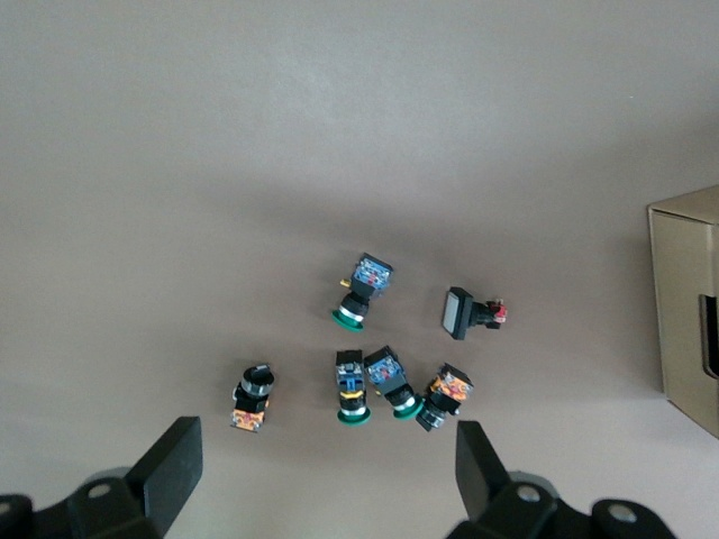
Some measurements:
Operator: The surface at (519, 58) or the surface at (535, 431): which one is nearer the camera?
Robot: the surface at (519, 58)
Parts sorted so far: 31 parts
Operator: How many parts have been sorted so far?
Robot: 31 parts have been sorted so far.
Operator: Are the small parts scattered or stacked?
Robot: Scattered
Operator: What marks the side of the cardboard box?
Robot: A dark cutout slot
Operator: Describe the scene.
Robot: Six small switch-like parts lie scattered on a plain, pale grey surface, some with green rings and blue or orange sections. A tan cardboard box sits at the right edge, and two black gripper fingers reach in from the bottom.
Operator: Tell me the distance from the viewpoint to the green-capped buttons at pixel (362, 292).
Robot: ~0.450 m
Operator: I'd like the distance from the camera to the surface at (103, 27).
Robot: ~0.402 m
